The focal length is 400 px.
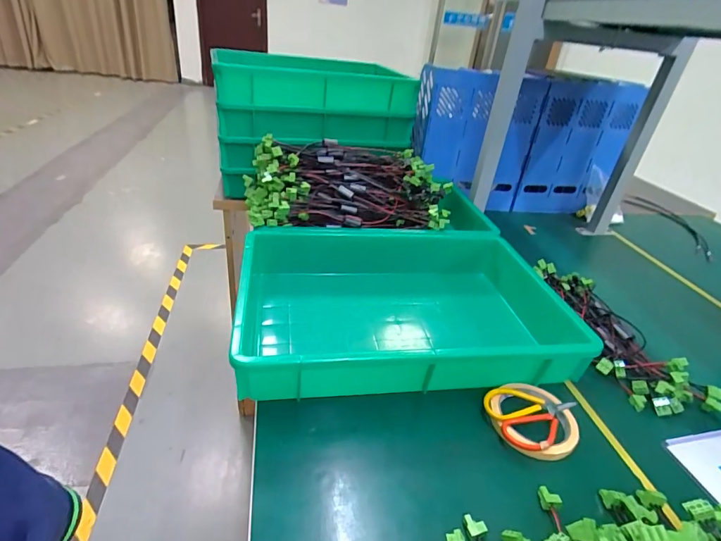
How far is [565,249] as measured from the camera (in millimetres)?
937

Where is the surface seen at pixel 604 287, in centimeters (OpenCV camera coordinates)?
(49.3, 3.5, 81.8)

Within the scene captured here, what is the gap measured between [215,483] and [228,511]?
0.092 metres

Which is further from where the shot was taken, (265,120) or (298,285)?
(265,120)

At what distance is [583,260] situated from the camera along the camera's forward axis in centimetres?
91.5

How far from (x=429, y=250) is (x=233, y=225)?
55.5cm

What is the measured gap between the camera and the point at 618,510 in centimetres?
38.8

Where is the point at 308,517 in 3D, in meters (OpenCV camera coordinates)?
(-0.046, 0.219, 0.358)

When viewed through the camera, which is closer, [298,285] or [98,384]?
[298,285]

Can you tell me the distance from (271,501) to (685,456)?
1.501 feet

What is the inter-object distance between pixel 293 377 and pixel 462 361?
186mm

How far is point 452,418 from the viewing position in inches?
18.49

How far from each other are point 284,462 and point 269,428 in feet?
0.142

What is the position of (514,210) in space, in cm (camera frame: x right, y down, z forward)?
(40.7, -15.7, 107.0)

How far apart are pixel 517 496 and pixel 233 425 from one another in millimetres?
1175

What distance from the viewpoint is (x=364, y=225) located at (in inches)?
27.70

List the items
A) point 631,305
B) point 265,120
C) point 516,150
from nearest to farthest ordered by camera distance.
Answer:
point 631,305
point 265,120
point 516,150

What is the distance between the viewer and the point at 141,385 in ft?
4.993

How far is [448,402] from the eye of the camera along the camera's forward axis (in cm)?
48.5

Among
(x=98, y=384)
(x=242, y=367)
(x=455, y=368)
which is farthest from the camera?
(x=98, y=384)

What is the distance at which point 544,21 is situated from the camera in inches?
26.69

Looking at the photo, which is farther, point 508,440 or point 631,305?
point 631,305

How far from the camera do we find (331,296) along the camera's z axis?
632 millimetres
